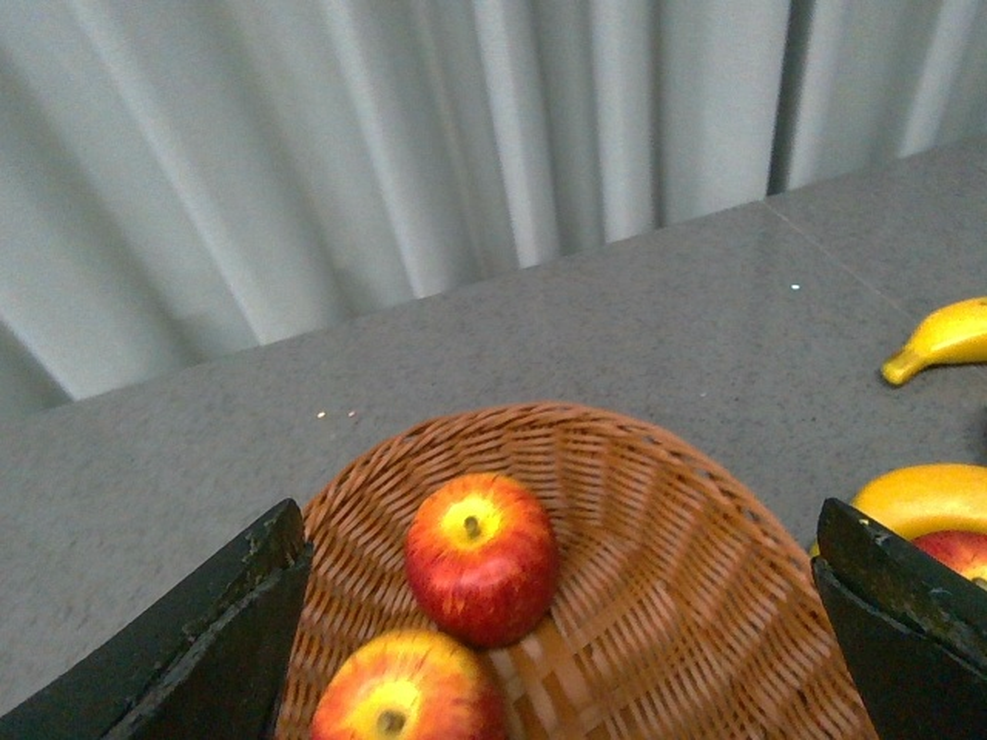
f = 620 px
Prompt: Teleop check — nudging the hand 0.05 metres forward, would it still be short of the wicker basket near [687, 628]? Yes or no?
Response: yes

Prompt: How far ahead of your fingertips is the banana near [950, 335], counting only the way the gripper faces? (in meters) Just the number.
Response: 0.257

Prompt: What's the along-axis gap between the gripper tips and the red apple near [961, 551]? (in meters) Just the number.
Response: 0.104

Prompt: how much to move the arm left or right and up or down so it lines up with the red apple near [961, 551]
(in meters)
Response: right by 0.184, then down by 0.117

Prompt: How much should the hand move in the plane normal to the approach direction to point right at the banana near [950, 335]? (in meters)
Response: right by 0.270, then down by 0.093

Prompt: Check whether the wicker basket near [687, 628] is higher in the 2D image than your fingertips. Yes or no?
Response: no

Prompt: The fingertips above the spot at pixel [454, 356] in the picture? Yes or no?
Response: no

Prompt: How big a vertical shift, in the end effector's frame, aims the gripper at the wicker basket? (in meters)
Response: down by 0.174

